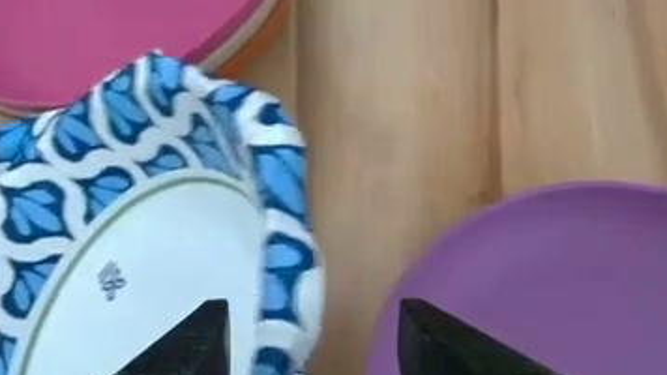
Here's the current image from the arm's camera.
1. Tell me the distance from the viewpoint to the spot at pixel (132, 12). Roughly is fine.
34 cm
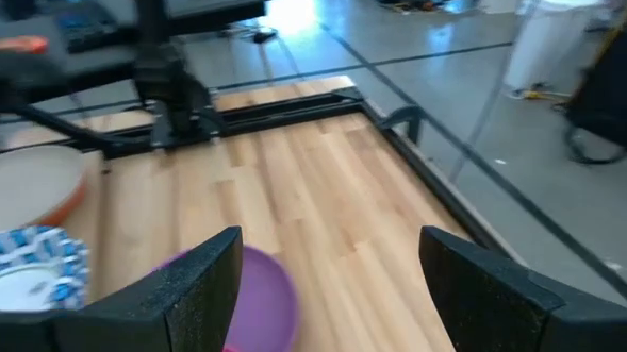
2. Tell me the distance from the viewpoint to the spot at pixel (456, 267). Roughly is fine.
9 cm
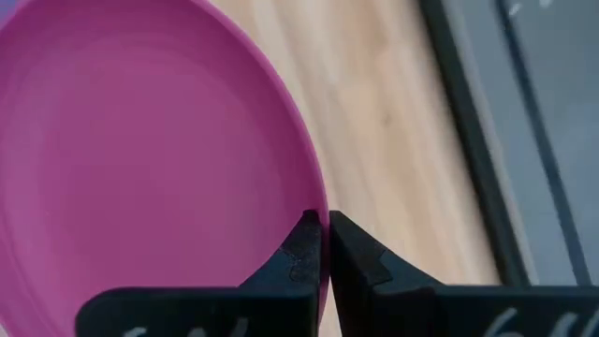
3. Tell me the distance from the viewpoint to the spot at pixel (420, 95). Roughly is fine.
29 cm
